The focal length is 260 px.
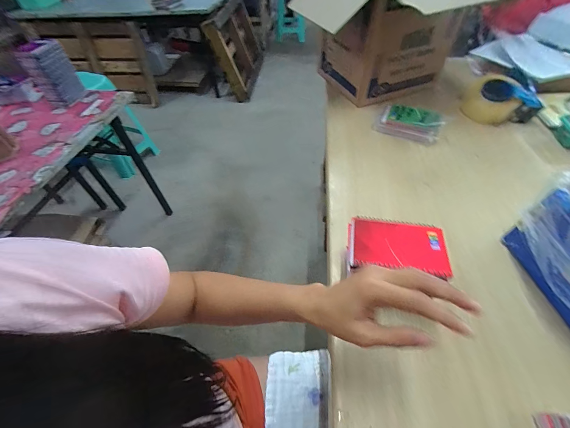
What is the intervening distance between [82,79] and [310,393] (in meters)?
2.135

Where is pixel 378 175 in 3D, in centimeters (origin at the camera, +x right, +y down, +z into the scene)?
(22.7, -9.3, 64.3)

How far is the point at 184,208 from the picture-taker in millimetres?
1962

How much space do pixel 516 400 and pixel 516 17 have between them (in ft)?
4.821

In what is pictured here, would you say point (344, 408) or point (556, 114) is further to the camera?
point (556, 114)

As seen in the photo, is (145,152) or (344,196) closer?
(344,196)

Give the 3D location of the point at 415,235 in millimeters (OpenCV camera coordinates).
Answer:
(194, 32, 391)

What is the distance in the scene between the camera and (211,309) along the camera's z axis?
34.8 cm

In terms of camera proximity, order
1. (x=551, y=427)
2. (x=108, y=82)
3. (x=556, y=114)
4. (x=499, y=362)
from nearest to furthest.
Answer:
(x=551, y=427)
(x=499, y=362)
(x=556, y=114)
(x=108, y=82)

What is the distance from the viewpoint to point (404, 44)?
75.5 cm

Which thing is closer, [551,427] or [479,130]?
[551,427]

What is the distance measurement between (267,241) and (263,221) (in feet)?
0.645

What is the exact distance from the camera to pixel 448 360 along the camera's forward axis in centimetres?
37.2

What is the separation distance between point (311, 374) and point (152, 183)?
1574 millimetres

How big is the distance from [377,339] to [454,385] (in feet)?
0.725

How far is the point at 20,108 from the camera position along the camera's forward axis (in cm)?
127.4

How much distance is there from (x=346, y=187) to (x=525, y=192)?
1.309 feet

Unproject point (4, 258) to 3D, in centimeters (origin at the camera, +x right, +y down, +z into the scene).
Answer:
(-17.9, 2.8, 16.9)

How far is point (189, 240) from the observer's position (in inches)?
64.54

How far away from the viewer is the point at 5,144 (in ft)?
3.126

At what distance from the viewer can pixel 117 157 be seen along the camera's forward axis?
2013 millimetres

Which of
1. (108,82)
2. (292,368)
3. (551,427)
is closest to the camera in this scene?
(551,427)

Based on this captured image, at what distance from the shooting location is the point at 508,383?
35.5 cm
